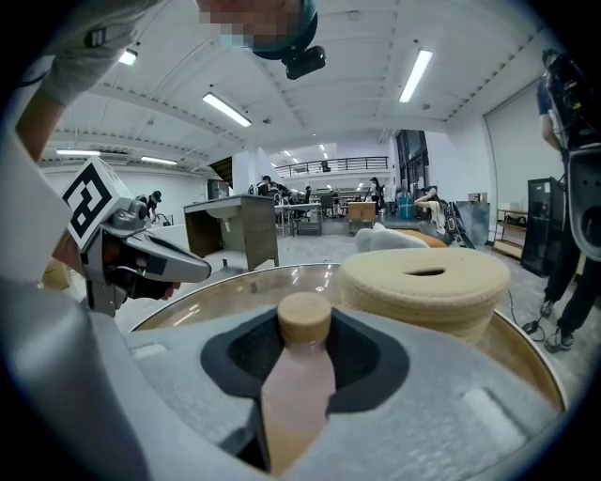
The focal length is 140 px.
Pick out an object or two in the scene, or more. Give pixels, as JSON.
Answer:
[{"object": "container", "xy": [296, 381]}]

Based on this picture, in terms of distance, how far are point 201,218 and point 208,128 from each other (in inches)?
116.97

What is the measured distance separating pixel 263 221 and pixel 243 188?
3.910 metres

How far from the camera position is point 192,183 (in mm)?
5145

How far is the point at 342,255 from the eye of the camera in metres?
1.999

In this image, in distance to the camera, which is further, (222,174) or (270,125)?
(222,174)

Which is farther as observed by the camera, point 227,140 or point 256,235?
point 227,140

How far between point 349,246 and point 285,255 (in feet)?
3.647

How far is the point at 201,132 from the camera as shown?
281.2 cm

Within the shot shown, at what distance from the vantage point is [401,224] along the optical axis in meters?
3.055

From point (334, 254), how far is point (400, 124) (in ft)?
11.924

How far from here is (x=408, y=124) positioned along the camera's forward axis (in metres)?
2.487

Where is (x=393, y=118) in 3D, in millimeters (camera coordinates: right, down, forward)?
(2218, -2857, 2527)

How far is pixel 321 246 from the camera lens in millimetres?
2514

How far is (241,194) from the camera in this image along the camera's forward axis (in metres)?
0.951

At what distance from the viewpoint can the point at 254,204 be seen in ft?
3.603

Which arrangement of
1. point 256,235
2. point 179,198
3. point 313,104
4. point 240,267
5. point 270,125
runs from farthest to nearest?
point 179,198, point 270,125, point 313,104, point 240,267, point 256,235

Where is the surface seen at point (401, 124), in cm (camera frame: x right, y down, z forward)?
(243.1, -275.1, 255.1)
